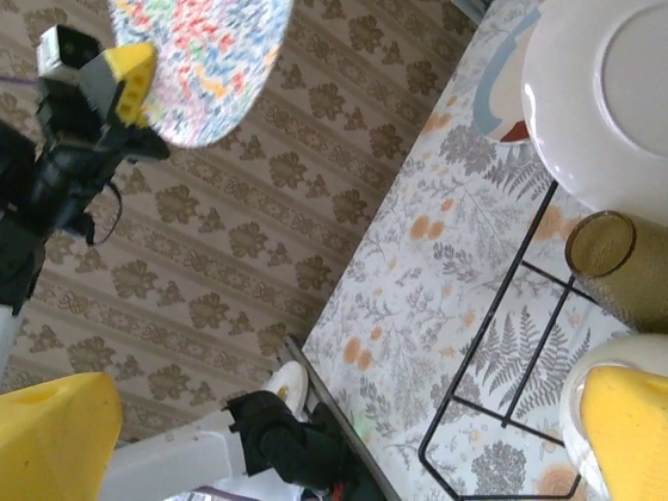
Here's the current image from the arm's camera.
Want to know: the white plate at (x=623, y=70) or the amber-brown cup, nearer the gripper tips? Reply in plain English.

The closer one is the amber-brown cup.

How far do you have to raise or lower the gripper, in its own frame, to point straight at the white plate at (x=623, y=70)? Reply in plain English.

Shift 2.7 cm up.

